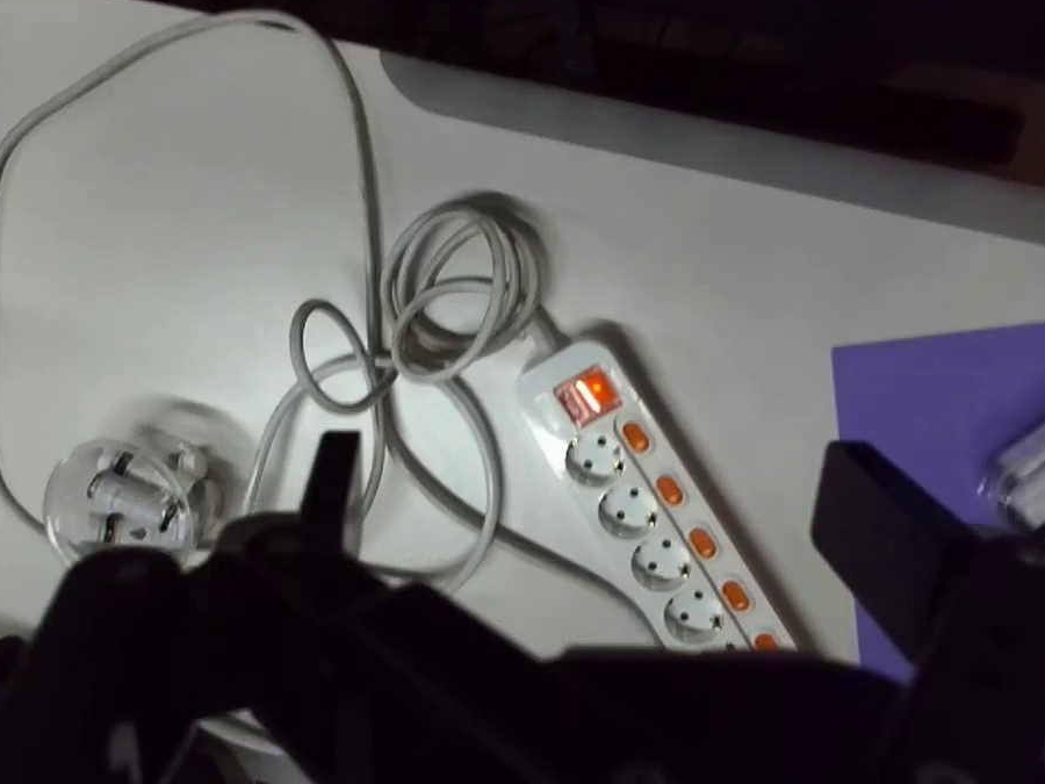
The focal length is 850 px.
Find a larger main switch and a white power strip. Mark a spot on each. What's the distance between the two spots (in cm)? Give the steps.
Larger main switch: pixel (586, 395), depth ≈ 56.1 cm
White power strip: pixel (671, 518), depth ≈ 56.6 cm
Difference in the image plane ≈ 10.0 cm
Depth difference = 56.6 − 56.1 = 0.5 cm
Straight-line distance = √(difference in the image plane² + depth difference²) = √(10.0² + 0.5²) = 10.0 cm
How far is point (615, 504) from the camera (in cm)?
58.5
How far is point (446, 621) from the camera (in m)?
0.092
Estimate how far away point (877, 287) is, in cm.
54.9
